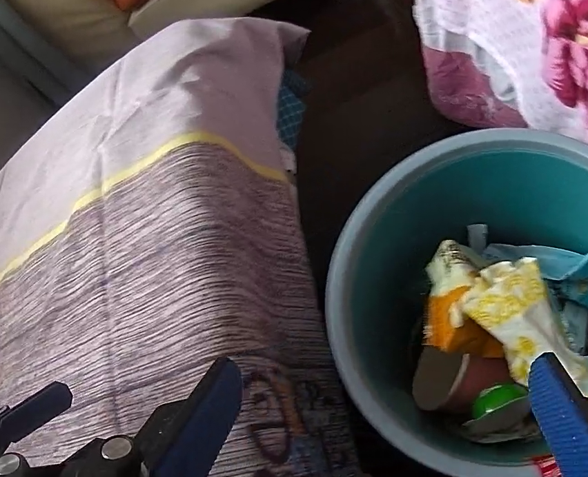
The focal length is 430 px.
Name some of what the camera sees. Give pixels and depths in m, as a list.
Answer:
- brown paper cup (448, 381): 0.279 m

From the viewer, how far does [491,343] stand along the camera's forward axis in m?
0.248

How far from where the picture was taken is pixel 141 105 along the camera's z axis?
36.1 centimetres

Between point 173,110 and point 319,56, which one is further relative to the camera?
point 319,56

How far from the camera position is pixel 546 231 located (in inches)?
12.77

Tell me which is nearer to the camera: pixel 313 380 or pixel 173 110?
pixel 313 380

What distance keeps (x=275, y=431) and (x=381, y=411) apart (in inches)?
2.45

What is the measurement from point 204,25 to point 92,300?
29.9 centimetres

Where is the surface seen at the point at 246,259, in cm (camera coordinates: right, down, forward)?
(-3.2, 1.4, 28.4)

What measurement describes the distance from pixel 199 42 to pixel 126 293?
0.838ft

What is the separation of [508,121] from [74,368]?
53.5 cm

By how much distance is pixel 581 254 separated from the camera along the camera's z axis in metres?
0.302

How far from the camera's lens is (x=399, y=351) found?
1.094 ft

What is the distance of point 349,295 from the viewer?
27.0 centimetres

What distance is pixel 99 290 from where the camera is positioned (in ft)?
0.995

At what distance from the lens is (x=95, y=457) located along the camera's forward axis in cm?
7.2

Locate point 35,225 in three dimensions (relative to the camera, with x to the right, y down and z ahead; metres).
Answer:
(-0.281, -0.015, 0.395)

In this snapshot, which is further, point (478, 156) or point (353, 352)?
point (478, 156)
